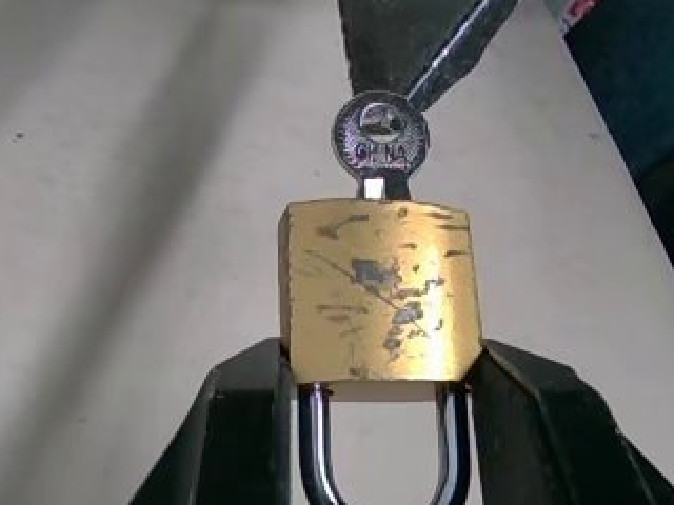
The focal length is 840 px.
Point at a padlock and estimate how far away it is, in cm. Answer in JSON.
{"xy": [378, 287], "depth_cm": 9.0}
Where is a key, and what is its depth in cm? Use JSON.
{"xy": [378, 144], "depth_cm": 10.2}
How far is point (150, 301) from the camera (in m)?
0.177
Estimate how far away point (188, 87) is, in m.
0.213
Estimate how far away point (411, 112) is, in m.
0.102
